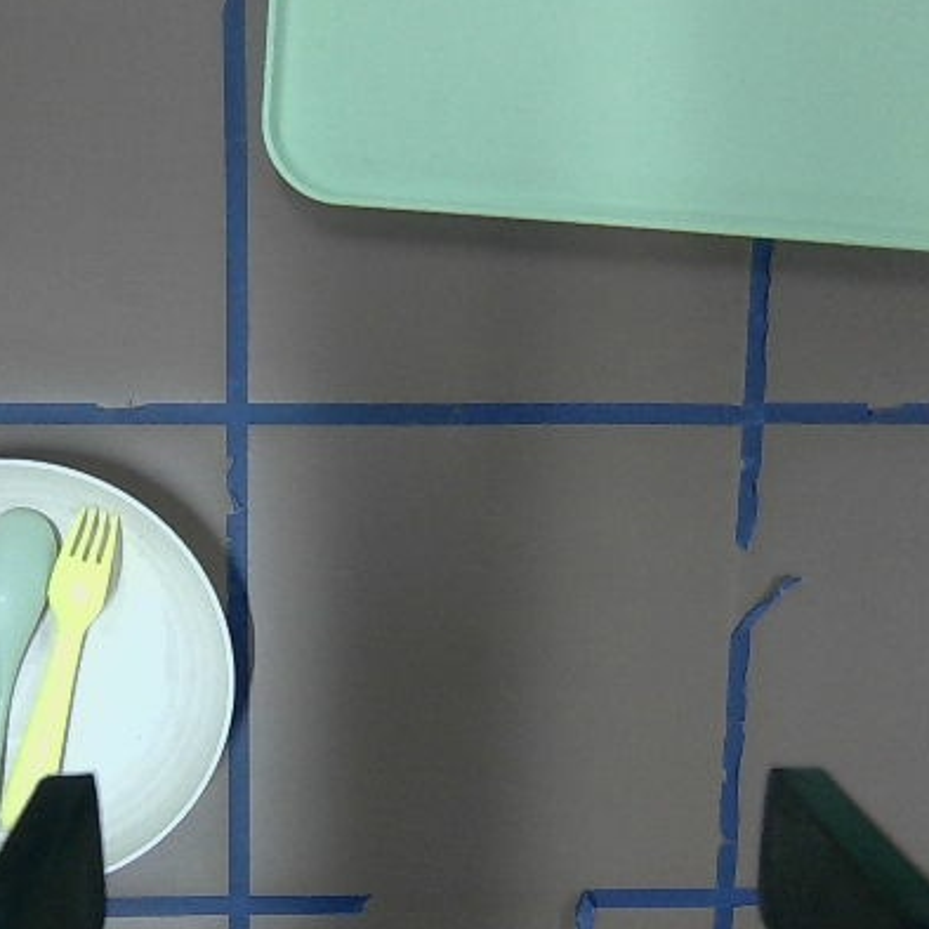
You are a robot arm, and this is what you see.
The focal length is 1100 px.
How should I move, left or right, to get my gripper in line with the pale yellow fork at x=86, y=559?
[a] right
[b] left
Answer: [b]
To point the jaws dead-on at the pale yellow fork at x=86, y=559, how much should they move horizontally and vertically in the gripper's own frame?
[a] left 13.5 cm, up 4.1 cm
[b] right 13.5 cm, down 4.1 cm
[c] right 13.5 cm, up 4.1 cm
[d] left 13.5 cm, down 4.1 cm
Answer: [d]
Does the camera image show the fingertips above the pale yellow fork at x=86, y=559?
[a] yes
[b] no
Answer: [b]
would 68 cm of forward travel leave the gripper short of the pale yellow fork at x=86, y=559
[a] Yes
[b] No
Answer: [b]
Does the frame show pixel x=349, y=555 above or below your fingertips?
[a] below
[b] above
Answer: [b]
